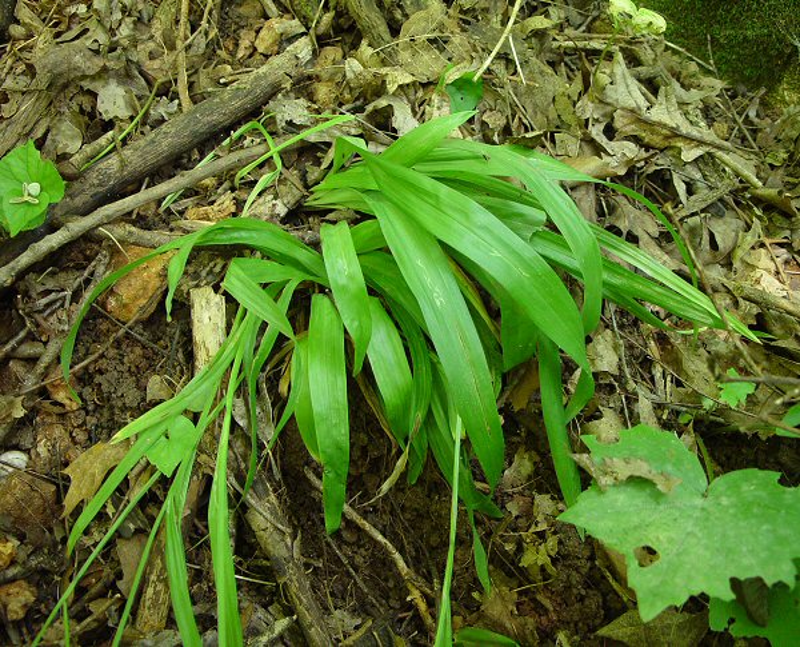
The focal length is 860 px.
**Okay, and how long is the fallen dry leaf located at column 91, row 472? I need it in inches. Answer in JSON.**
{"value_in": 2.7}

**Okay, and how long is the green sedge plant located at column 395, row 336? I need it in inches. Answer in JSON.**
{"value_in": 21.2}

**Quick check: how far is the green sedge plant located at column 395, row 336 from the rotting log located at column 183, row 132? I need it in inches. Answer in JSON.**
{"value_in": 11.6}

